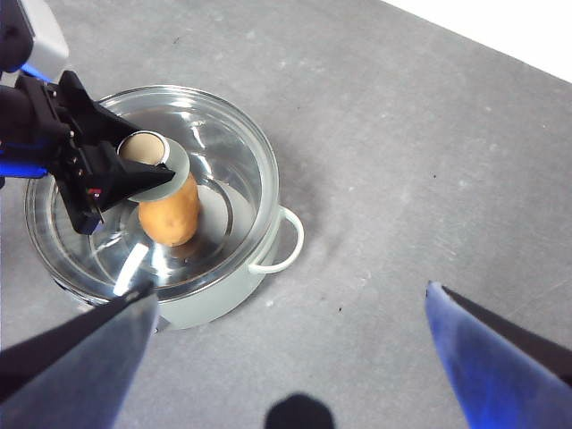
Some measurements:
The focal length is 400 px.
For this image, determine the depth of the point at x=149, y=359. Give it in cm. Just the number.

45.7

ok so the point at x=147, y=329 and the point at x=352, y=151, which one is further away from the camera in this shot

point at x=352, y=151

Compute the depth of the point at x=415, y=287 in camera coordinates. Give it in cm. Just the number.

50.7

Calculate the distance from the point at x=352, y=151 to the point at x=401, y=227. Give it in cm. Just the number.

13.2

